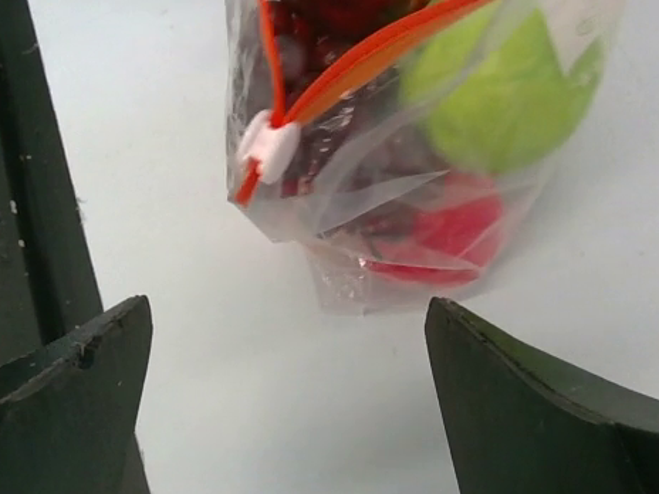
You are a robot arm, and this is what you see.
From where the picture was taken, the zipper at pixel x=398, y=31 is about 0.147 m away.
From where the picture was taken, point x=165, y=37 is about 0.392 m away.
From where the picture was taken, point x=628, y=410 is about 0.081 m away.
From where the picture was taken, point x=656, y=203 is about 0.349 m away.
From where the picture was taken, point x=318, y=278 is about 0.344 m away.
